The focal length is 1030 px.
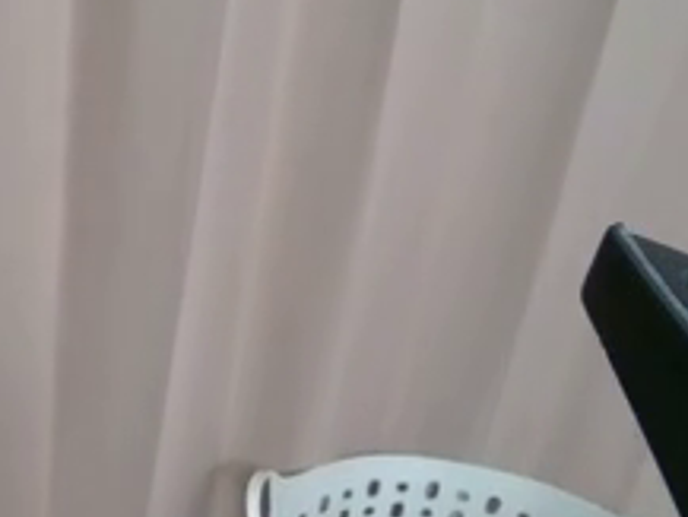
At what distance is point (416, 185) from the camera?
0.98 metres

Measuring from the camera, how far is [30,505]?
1.13 meters

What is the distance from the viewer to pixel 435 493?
4.066 ft

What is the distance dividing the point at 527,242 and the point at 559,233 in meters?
0.03

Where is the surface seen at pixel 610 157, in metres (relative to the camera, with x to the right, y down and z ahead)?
(0.237, -0.091, 1.012)

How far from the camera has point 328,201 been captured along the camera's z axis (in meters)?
0.98

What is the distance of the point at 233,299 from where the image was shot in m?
1.02

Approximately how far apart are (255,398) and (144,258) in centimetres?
23.6

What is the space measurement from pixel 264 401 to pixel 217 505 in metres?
0.17

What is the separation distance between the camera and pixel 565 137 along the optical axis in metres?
0.99

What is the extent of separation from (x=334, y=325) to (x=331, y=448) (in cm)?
18.0

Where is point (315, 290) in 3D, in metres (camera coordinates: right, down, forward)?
(-0.031, 0.033, 1.030)

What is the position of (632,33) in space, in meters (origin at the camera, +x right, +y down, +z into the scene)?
(0.238, -0.189, 0.942)

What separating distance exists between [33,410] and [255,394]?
241 mm

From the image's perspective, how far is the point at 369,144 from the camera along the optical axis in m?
0.94

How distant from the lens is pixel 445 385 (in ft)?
3.77

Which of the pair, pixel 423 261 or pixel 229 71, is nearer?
pixel 229 71

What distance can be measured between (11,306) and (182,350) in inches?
6.85

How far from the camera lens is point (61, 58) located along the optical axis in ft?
2.88

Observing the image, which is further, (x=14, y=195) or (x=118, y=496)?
(x=118, y=496)

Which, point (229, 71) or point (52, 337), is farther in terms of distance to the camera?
point (52, 337)
